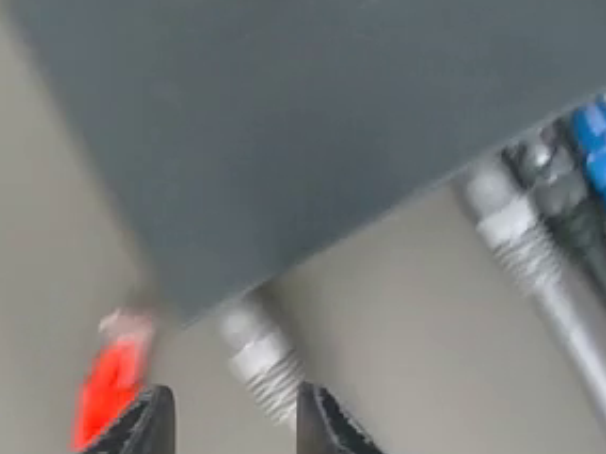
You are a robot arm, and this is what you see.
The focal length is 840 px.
Depth to pixel x=261, y=369, please.
=> 225 mm
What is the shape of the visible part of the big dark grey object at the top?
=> It is a flat shape with straight edges that meet at a corner pointing downward.
I want to know how far the grey plug at x=259, y=352 is from the camera.
=> 225 mm
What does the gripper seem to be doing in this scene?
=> It seems to be reaching toward slim objects lying on a pale surface, though the exact task isn't clear.
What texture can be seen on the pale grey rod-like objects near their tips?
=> Ridged bands
pixel x=376, y=412 further than 100 mm from cam
=> yes
